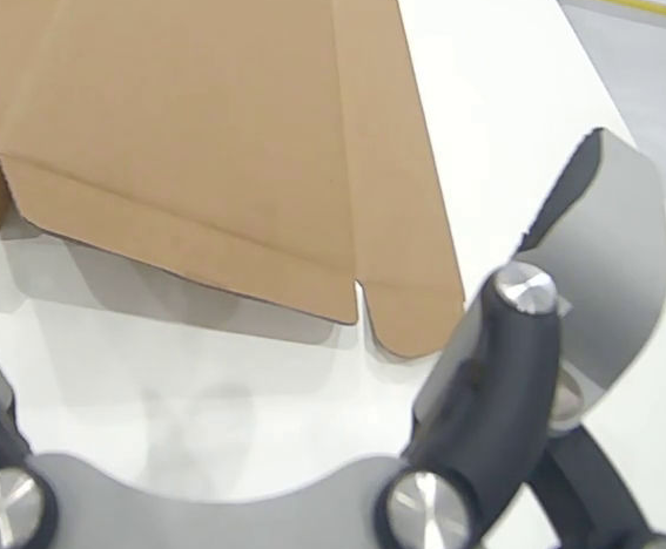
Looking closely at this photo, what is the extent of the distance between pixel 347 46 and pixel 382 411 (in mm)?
279

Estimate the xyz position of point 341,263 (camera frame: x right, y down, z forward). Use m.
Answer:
(0.005, -0.006, 0.330)

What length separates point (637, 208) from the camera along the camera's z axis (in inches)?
3.68

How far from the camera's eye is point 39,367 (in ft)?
0.843

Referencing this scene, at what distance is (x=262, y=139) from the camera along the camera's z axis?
13.14 inches

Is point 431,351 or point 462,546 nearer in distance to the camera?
point 462,546

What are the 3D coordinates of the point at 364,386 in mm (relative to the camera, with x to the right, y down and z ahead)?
(15, 54, 308)

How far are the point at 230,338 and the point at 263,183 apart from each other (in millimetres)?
87

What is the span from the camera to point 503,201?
407 millimetres

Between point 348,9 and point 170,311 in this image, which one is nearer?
point 170,311

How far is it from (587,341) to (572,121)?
1.427ft

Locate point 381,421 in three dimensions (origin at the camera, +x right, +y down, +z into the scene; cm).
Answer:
(2.2, 6.9, 30.2)

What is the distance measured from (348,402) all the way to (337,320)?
0.156ft

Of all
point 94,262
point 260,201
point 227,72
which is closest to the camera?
point 94,262

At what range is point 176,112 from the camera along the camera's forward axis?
0.980 feet

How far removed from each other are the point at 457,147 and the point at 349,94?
8.6cm

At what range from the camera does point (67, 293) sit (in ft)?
0.908

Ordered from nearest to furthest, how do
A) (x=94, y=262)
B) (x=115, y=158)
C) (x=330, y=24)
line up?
(x=115, y=158) < (x=94, y=262) < (x=330, y=24)

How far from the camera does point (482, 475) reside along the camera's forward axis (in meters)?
0.074

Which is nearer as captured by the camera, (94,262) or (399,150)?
(94,262)

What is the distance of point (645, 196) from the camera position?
0.095 m

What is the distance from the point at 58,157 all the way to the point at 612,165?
0.746 ft

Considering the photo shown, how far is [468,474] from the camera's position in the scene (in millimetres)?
74
